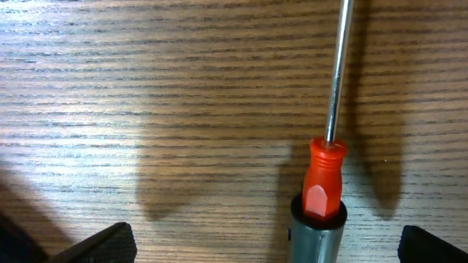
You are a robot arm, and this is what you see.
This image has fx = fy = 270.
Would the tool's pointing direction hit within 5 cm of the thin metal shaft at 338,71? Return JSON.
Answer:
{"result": false}
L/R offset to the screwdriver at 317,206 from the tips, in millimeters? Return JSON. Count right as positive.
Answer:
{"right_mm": 15}
